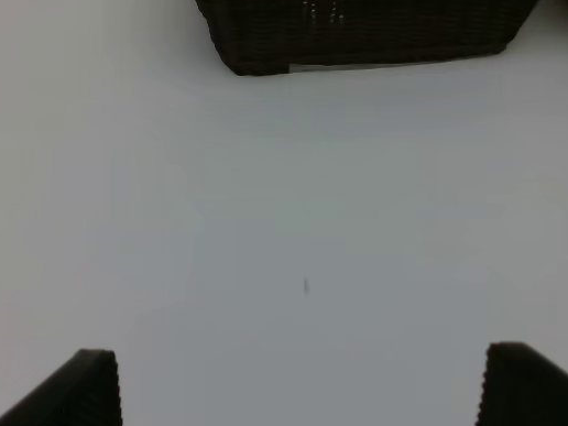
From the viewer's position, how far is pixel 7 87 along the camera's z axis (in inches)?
21.00

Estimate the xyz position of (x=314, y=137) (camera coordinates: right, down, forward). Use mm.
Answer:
(23, -58, 509)

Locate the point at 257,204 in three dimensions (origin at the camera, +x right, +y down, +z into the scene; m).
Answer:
(-0.019, -0.006, 0.472)

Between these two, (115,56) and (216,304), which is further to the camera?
(115,56)

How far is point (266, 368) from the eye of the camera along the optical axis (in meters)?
0.40

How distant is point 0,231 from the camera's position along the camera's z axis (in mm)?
455

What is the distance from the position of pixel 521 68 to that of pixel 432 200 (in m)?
0.16

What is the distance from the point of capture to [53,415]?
3.37 inches

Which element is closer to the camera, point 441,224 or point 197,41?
point 441,224

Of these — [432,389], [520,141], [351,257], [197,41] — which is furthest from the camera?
[197,41]

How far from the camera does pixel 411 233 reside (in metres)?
0.46

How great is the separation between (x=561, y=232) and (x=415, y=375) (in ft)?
0.49

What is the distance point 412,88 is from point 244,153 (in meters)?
0.15

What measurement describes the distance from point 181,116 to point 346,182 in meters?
0.14

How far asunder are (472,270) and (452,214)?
4.5 cm

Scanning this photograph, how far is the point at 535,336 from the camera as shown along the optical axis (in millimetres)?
416

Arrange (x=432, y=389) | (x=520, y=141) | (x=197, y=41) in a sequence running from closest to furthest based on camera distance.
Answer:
(x=432, y=389) < (x=520, y=141) < (x=197, y=41)

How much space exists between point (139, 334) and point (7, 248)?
11.4 cm

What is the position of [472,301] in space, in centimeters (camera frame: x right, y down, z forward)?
(12.0, 5.6, 43.0)

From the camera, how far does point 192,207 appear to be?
18.46 inches

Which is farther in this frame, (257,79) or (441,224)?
(257,79)

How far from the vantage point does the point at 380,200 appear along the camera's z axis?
0.47m

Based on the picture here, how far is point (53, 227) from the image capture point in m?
0.46
